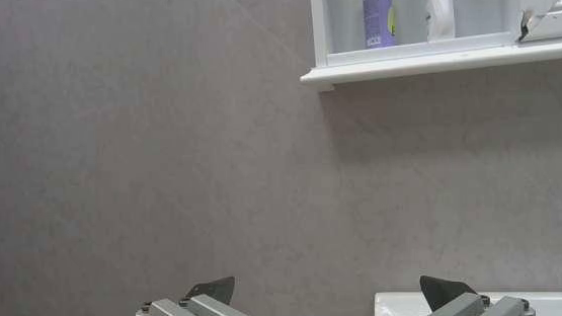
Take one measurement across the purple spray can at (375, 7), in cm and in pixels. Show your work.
Real span ≈ 4.1 cm
Endpoints: (364, 8), (392, 6)
Apparent span = sqrt((392 - 364)^2 + (8 - 6)^2) = 28 px
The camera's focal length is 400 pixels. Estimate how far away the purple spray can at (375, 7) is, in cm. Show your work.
Distance = focal length * real span / apparent span = 400 * 4.1 / 28 = 58.6 cm
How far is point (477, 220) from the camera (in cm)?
66.3
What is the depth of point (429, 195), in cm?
67.4
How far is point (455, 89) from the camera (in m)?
0.638
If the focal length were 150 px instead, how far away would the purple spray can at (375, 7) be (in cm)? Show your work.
Distance = focal length * real span / apparent span = 150 * 4.1 / 28 = 22.0 cm
